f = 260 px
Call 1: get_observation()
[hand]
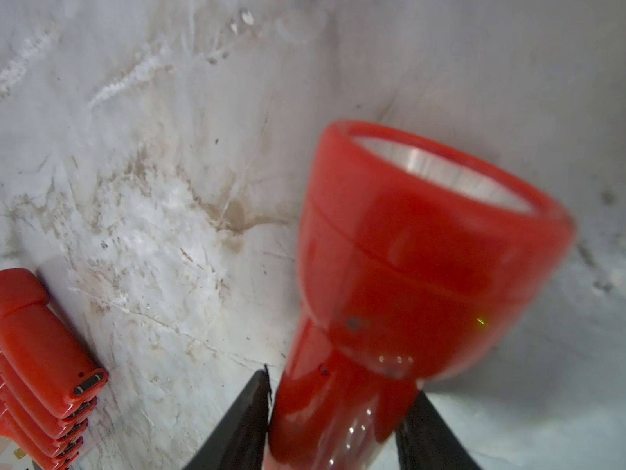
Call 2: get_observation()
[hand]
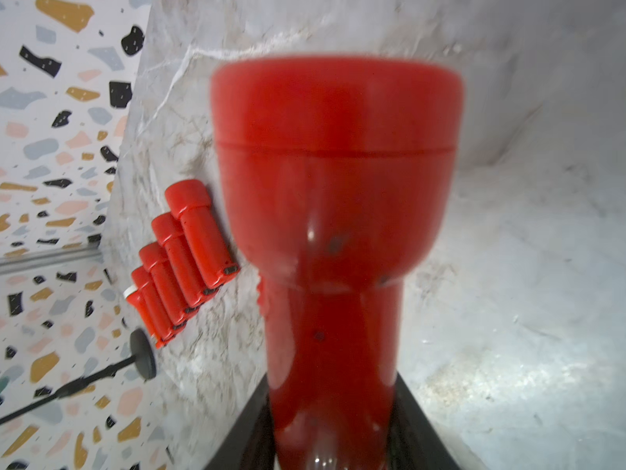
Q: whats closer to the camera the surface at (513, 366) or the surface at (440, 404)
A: The surface at (513, 366)
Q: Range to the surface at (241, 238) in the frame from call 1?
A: 11.3 cm
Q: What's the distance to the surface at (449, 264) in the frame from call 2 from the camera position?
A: 16.1 cm
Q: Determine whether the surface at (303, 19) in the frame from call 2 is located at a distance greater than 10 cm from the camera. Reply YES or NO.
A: YES
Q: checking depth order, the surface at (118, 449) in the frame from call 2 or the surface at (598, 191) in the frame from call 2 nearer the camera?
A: The surface at (598, 191) in the frame from call 2
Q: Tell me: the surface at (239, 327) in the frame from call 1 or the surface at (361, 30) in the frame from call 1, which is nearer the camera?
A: The surface at (361, 30) in the frame from call 1
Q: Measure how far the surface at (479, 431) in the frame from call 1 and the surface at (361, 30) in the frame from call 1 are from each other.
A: 12.0 cm
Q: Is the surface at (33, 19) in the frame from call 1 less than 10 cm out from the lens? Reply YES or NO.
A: NO
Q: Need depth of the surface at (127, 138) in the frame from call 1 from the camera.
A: 13.1 cm
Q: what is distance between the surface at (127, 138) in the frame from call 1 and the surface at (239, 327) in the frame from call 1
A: 10.0 cm
